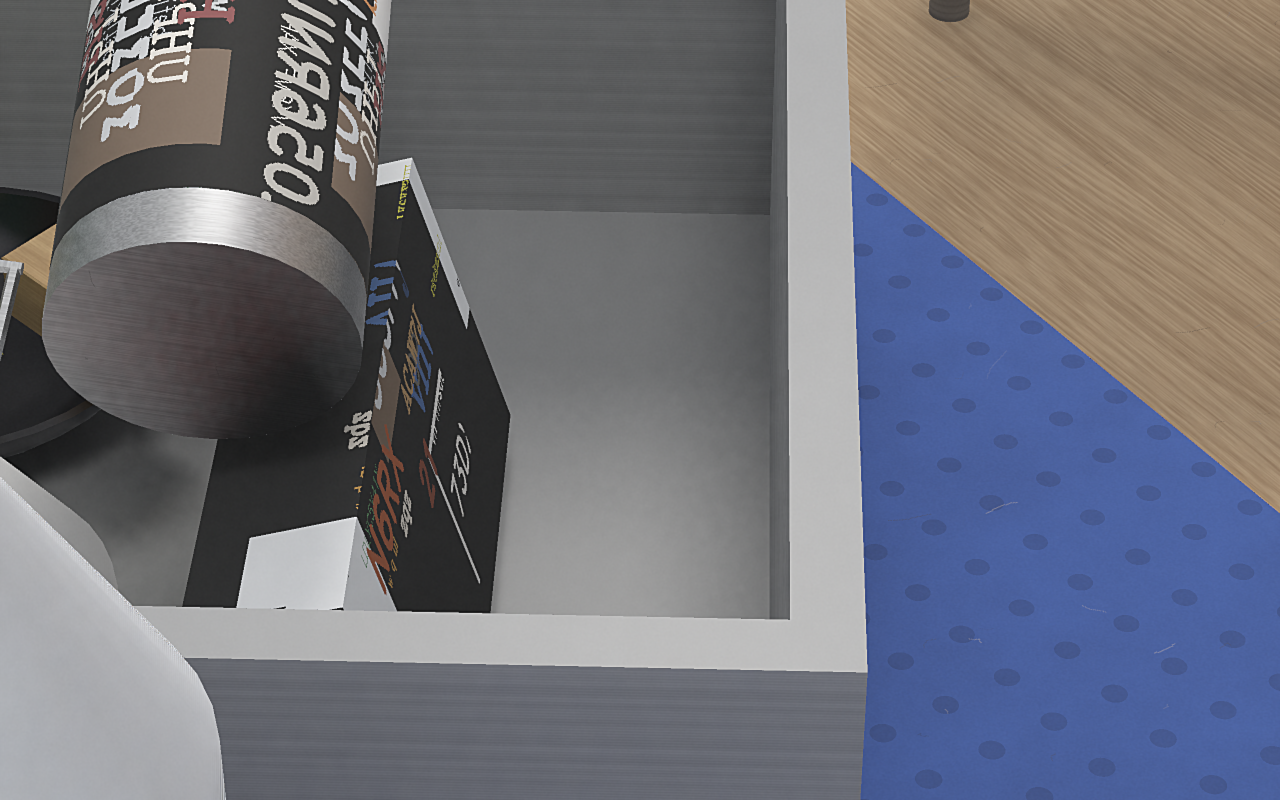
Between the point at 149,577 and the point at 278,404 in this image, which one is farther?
the point at 149,577

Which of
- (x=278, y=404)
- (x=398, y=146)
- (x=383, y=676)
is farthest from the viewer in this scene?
(x=398, y=146)

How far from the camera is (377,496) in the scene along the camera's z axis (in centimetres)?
76.6

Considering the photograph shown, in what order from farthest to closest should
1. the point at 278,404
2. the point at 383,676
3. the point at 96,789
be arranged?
the point at 278,404 → the point at 383,676 → the point at 96,789

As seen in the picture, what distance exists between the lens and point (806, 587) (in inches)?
24.24

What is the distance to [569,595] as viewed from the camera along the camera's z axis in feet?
2.846

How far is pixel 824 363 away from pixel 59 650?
9.56 inches

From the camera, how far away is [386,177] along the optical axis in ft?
2.809

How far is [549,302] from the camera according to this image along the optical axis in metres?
0.970

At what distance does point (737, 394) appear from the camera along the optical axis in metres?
0.935

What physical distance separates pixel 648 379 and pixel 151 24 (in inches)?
9.37

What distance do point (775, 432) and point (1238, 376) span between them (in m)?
1.200

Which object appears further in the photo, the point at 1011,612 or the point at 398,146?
the point at 398,146

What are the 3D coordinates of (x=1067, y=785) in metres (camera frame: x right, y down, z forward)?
(0.105, 0.094, 0.816)

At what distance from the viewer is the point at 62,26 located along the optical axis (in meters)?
0.972

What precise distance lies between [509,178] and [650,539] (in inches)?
6.30

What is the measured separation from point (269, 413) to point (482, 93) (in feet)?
0.826

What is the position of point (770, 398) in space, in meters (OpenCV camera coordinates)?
(0.036, 0.000, 0.919)

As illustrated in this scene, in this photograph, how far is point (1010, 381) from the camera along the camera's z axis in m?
0.945

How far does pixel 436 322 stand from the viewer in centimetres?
85.1

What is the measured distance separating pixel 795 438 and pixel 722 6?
333mm

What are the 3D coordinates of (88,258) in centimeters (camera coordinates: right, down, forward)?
(-11.7, -3.0, 71.0)

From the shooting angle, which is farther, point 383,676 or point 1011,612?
point 1011,612
